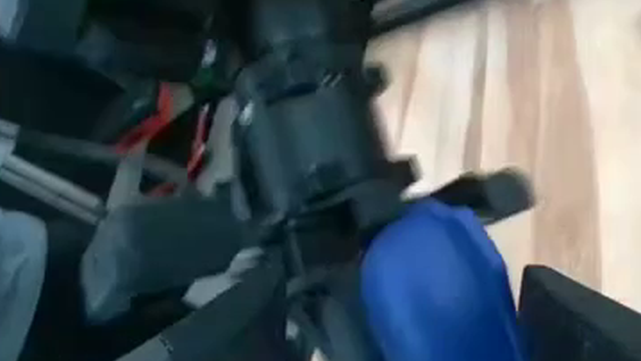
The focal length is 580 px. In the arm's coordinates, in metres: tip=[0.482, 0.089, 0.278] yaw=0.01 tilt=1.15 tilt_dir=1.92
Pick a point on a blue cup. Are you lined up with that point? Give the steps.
Blue cup: at (443, 322)
Where the gripper would land if lowered straight down: (420, 300)
Offset right in the picture: about 0.003 m
Offset up in the picture: about -0.004 m
Picture right, in the arm's axes = (cos(yaw), sin(yaw)) = (cos(0.01), sin(0.01)) = (1.000, 0.010)
Picture up, in the arm's axes = (-sin(yaw), cos(yaw)) = (-0.010, 1.000)
Move = offset right * picture right + offset up * picture up = 0.003 * (1.000, 0.010) + (-0.004) * (-0.010, 1.000) = (0.003, -0.004) m
Goal = tip + move = (0.482, 0.089) + (0.003, -0.004) = (0.485, 0.085) m
Distance to move = sqrt(0.003^2 + (-0.004)^2) = 0.005 m
Lined up (within 0.02 m)? 0.005 < 0.02, so yes
